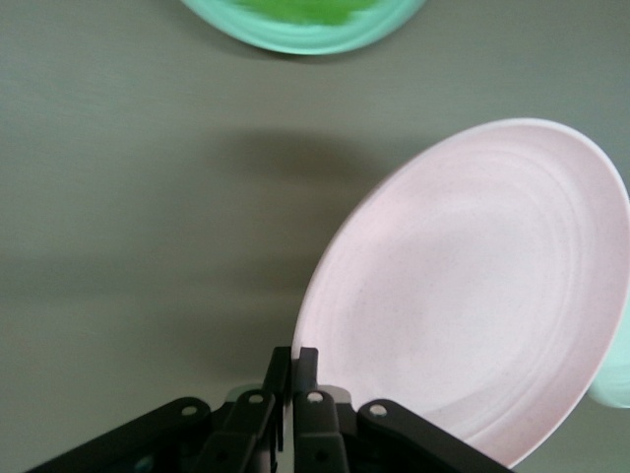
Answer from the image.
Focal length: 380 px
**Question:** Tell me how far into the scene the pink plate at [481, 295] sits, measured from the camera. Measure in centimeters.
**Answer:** 19.5 cm.

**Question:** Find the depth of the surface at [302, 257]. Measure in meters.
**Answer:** 0.297 m.

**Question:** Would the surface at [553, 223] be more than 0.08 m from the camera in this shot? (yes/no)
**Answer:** Yes.

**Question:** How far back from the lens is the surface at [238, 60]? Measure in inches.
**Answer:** 9.8 in.

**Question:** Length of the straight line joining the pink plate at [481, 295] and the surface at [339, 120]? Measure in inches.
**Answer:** 6.1 in.

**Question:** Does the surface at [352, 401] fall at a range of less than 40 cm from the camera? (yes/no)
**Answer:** Yes.

